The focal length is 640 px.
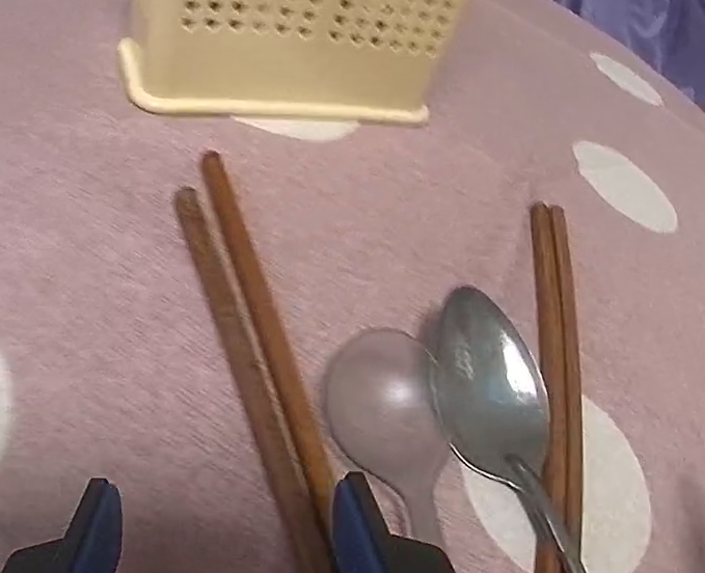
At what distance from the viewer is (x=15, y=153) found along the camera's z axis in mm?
191

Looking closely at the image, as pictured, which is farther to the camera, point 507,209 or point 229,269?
point 507,209

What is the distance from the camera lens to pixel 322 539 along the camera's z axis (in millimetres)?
137

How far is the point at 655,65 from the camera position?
0.93 m

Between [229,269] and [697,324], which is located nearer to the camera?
[229,269]

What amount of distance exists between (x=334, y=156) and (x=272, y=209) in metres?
0.04

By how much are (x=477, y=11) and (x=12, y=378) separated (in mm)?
417

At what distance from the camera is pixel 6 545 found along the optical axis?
11.1cm

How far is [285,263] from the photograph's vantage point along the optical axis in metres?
0.20

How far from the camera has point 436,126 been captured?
0.942 ft

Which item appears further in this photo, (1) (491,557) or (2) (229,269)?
(2) (229,269)

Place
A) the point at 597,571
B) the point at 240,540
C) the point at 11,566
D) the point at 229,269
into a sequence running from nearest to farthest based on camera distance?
the point at 11,566 → the point at 240,540 → the point at 597,571 → the point at 229,269

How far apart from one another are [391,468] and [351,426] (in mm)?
15

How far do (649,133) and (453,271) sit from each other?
10.51 inches

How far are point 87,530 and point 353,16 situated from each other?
202mm

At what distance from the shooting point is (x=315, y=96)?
25.3 cm

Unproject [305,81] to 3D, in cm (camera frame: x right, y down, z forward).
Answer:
(-1.6, -8.2, 24.5)

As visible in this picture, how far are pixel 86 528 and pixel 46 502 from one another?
0.110 feet

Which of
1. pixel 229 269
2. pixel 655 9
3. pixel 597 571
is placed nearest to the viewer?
pixel 597 571

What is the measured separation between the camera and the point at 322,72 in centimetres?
24.4

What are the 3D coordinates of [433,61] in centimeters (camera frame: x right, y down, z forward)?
(3.7, -9.5, 26.0)

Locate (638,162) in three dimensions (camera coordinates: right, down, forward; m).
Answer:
(0.173, -0.075, 0.351)

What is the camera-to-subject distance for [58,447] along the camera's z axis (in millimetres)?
130
